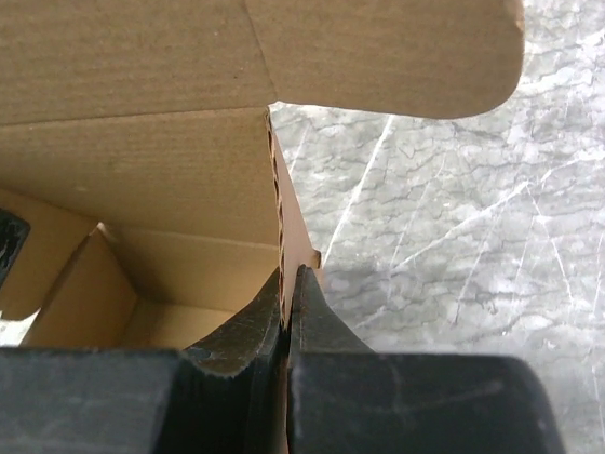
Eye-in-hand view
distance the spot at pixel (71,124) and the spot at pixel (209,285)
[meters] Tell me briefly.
0.125 m
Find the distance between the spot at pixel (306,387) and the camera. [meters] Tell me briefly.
Maybe 0.032 m.
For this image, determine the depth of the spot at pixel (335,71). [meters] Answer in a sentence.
It's 0.076 m away.
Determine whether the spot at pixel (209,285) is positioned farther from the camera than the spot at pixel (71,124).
yes
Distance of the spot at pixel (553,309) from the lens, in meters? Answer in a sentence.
That's 0.219 m.
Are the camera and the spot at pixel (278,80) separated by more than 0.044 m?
yes
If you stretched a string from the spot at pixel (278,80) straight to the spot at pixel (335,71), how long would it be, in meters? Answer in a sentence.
My estimate is 0.013 m.
